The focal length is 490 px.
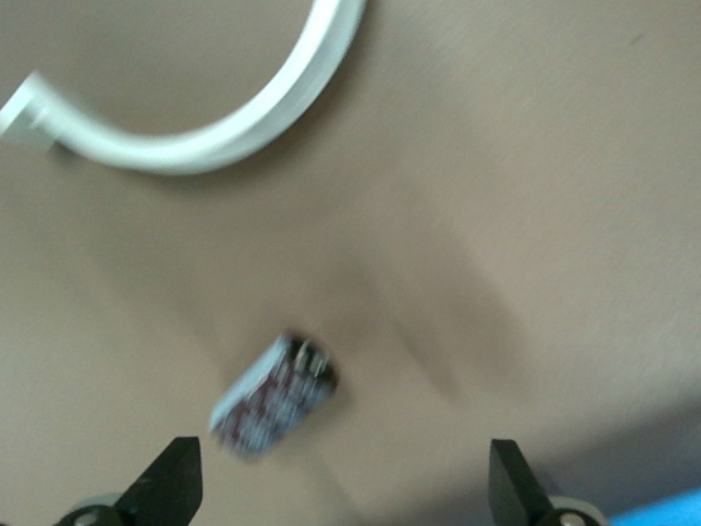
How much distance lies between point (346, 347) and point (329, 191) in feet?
0.208

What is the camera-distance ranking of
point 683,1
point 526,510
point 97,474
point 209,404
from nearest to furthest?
point 526,510 < point 683,1 < point 209,404 < point 97,474

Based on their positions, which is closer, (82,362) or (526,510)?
(526,510)

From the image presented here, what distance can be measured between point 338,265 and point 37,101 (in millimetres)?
138

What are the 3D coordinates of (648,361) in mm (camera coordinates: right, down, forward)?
(106, 35, 166)

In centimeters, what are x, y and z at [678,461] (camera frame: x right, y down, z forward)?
(11.8, 7.1, 16.6)

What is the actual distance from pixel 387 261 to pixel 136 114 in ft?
0.419

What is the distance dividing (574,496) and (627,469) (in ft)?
0.072

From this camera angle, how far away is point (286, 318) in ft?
0.678

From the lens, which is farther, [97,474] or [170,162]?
[97,474]

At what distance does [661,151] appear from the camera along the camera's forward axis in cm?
16.0

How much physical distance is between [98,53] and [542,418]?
240 millimetres

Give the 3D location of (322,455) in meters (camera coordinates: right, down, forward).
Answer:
(-0.012, 0.083, 0.208)

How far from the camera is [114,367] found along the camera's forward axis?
23.5 cm

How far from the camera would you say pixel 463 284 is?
0.602 ft

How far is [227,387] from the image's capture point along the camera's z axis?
0.218 m

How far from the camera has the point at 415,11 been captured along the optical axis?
0.590ft

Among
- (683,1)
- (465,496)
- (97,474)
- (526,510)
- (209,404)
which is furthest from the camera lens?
(97,474)

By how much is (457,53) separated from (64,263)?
199 millimetres

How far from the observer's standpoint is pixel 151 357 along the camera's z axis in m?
0.228

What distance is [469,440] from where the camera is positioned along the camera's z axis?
0.188 metres

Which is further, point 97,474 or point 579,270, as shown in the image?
point 97,474

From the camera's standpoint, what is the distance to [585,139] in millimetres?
167
